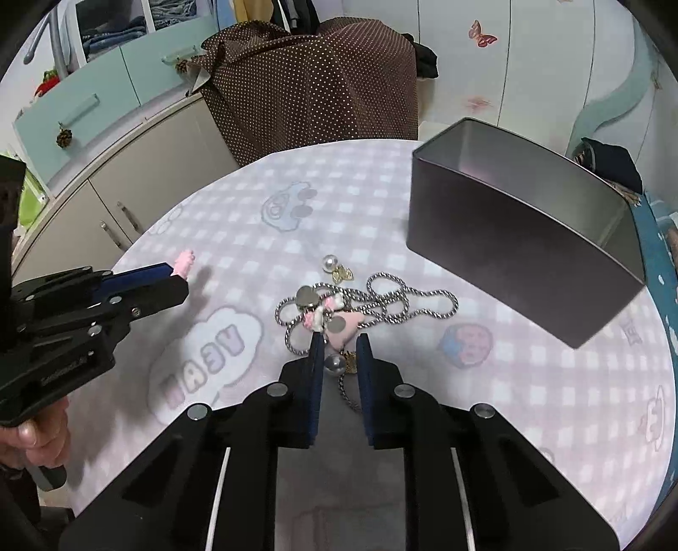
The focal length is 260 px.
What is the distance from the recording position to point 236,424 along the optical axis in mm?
61

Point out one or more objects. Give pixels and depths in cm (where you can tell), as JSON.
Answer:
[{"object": "pearl earring", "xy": [329, 263], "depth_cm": 17.0}, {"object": "open dark metal tin", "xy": [526, 250], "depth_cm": 10.3}, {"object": "pink charm", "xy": [185, 262], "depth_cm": 15.2}, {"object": "silver chain necklace", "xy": [373, 303]}]

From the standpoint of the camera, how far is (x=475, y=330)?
12.9 cm

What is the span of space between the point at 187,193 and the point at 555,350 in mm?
888

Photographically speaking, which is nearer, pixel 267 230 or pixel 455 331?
pixel 455 331

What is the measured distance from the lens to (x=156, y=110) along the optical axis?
0.542m

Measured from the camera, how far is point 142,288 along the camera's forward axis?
0.112m

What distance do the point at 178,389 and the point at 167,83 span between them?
890 millimetres

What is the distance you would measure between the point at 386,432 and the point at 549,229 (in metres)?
0.105

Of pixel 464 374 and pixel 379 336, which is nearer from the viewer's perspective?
pixel 464 374

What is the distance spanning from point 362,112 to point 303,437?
25.59 inches

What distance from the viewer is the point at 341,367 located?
4.93 inches

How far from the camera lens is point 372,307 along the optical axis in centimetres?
14.8

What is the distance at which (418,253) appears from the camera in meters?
0.166

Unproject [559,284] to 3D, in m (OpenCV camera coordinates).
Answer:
(0.111, 0.004, 0.096)

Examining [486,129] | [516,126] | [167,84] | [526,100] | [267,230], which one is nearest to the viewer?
[486,129]

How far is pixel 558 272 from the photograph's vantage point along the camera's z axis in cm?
9.4

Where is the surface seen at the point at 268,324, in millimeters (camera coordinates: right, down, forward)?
(-42, 28, 150)
